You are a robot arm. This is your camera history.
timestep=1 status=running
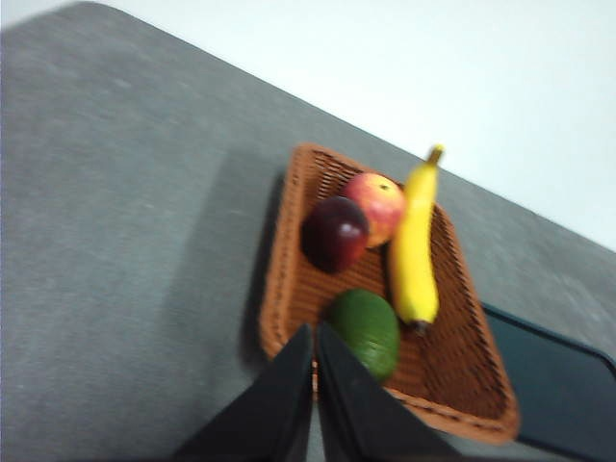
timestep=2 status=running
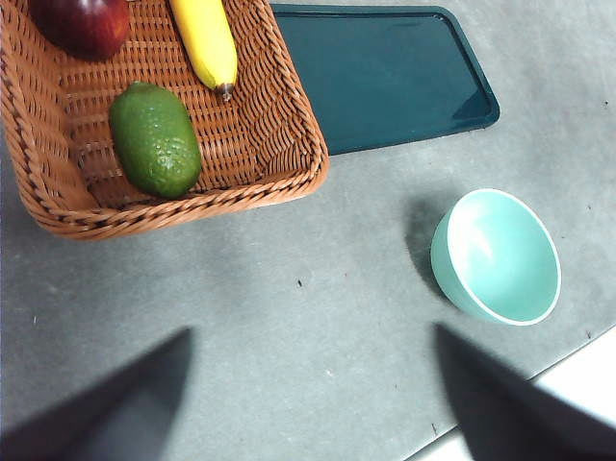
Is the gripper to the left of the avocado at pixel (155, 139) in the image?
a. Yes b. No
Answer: b. No
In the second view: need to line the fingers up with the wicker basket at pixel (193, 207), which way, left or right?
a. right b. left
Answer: b. left
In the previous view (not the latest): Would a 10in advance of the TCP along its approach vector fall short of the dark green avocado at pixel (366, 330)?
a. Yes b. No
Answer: b. No
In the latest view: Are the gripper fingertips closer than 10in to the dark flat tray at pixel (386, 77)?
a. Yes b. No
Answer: b. No
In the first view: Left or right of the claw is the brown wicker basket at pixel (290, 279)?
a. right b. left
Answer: b. left
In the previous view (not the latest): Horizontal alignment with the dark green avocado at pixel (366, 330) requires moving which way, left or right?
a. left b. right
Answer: b. right
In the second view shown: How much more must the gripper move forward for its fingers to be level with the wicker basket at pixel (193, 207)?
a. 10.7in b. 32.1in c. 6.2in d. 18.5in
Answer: c. 6.2in
